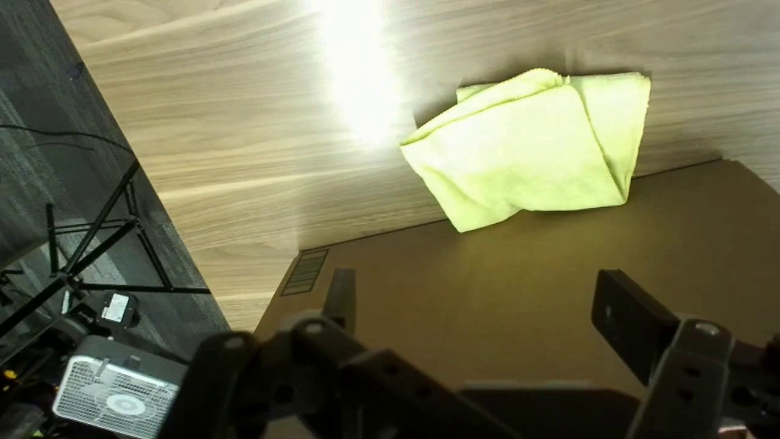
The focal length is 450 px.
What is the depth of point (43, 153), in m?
1.453
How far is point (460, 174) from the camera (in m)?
0.435
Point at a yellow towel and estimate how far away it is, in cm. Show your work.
Position in the image: (529, 148)
Edges: (411, 165), (643, 125)
Size in pixels = sqrt((643 - 411)**2 + (165 - 125)**2) = 235 px
Physical size ~ 20.5 cm
Distance = focal length * physical size / size in pixels = 450 * 20.5 / 235 = 39.3 cm
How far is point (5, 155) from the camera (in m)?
1.483
